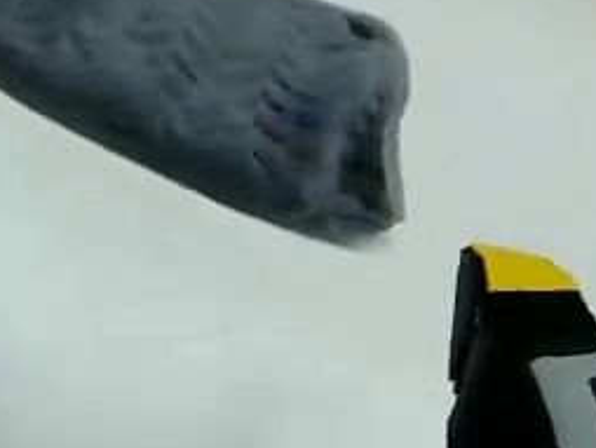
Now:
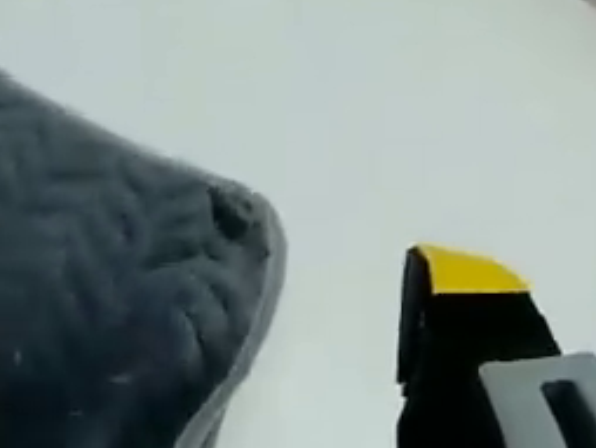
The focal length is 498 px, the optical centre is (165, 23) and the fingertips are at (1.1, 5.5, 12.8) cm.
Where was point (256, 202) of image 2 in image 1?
[377, 20]
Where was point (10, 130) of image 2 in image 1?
out of view
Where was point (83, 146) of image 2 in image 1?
out of view
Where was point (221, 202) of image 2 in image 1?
[354, 20]
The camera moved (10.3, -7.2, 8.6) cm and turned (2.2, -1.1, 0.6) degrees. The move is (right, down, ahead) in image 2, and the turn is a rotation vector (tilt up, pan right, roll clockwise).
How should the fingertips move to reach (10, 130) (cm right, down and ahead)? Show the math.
In image 1: out of view, so can't triangulate
Estimated depth ≈ 22.6 cm
Right of the camera ≈ -7.4 cm
Down from the camera ≈ 5.1 cm
From the fingertips = (right, down, depth) - fingertips = (-7.4, 5.1, 22.6) - (1.1, 5.5, 12.8) = (-8.5, -0.4, 9.8) cm
Between the fingers? no
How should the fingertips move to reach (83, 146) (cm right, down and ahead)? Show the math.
In image 1: out of view, so can't triangulate
Estimated depth ≈ 22.9 cm
Right of the camera ≈ -3.9 cm
Down from the camera ≈ 5.9 cm
From the fingertips = (right, down, depth) - fingertips = (-3.9, 5.9, 22.9) - (1.1, 5.5, 12.8) = (-5.0, 0.4, 10.1) cm
Between the fingers? no
